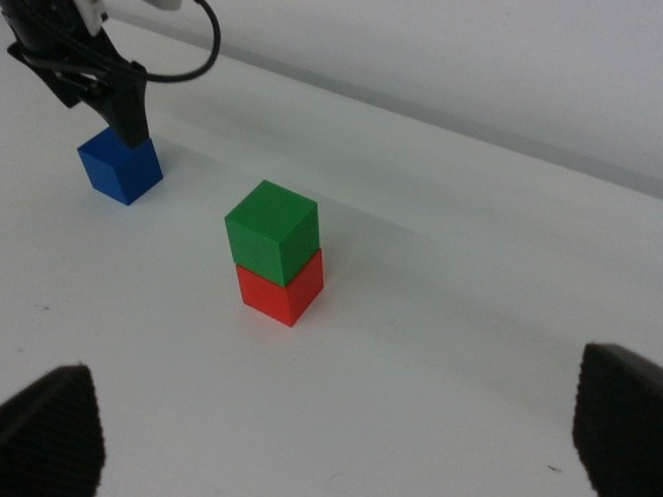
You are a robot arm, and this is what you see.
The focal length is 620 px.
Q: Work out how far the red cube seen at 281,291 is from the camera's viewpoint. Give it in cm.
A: Approximately 47.7 cm
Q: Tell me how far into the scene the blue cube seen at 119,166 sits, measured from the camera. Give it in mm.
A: Approximately 578 mm
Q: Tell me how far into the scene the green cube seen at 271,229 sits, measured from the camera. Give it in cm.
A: Approximately 44.0 cm
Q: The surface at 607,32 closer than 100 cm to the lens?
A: Yep
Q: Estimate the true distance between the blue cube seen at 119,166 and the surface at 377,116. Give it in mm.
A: Approximately 290 mm
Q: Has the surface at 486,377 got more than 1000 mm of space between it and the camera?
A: Nope
